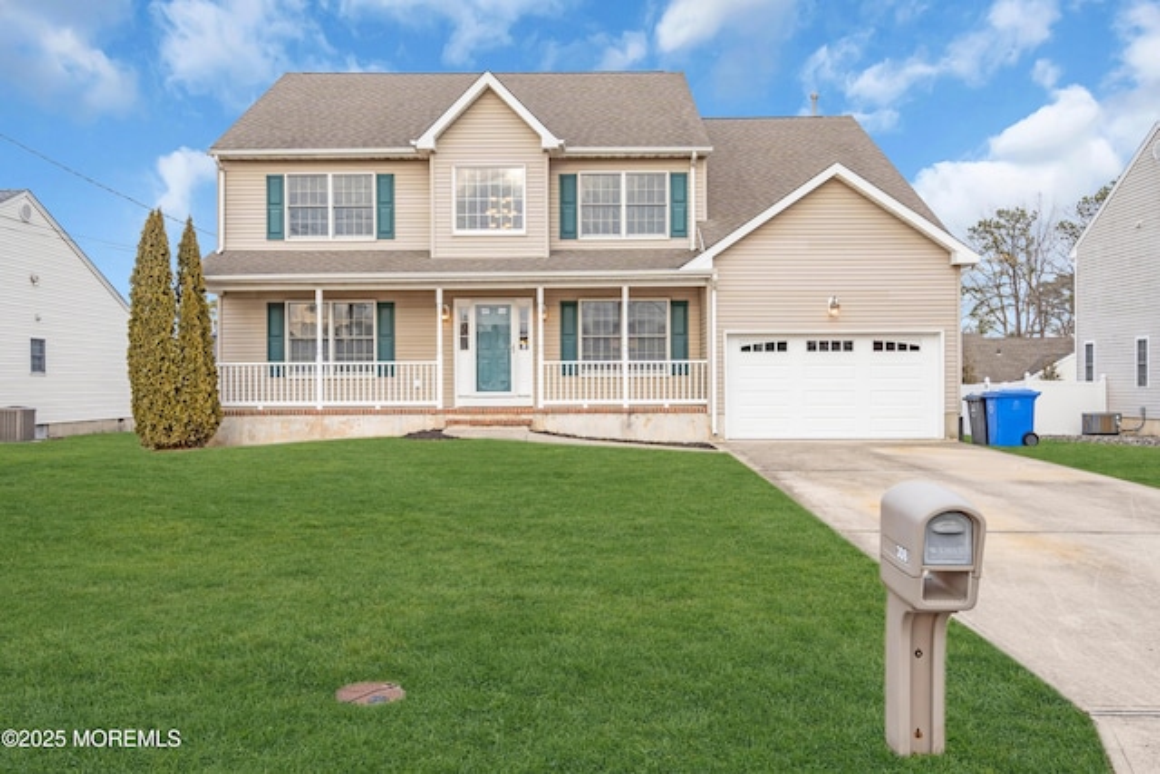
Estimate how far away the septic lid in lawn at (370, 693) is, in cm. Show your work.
Endpoints: (335, 693), (406, 693)
True size ≈ 31.4 cm
Size in pixels = 406 - 335 = 71 px
Focal length ≈ 750 px
Depth = focal length * true size / size in pixels = 750 * 31.4 / 71 = 331.7 cm
